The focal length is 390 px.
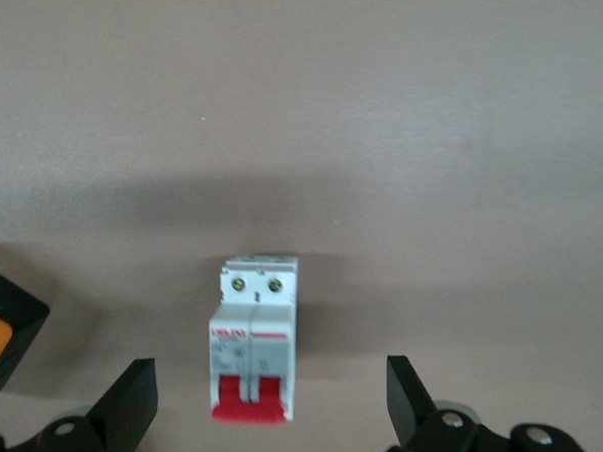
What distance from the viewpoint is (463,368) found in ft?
0.78

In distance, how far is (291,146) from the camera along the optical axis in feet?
0.72

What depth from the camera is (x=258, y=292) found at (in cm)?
19.0

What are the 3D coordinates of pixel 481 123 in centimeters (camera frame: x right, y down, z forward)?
(9.9, -5.7, 21.5)

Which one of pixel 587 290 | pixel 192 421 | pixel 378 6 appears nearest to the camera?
pixel 378 6

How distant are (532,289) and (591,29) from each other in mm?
144

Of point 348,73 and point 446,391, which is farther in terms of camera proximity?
point 446,391

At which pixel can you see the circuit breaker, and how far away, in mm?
(253,340), 175 mm

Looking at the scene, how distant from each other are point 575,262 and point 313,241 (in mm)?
151

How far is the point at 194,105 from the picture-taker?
218 mm

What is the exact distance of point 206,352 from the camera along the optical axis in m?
0.24

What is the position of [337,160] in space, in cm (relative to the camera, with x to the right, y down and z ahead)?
(2.0, -3.7, 22.0)

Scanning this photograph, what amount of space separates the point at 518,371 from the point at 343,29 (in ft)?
0.73

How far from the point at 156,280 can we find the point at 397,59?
18.7 cm

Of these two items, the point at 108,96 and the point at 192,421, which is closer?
the point at 108,96

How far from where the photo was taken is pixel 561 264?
0.23 metres

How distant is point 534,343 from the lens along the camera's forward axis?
23.4 centimetres

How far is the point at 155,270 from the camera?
23.3cm
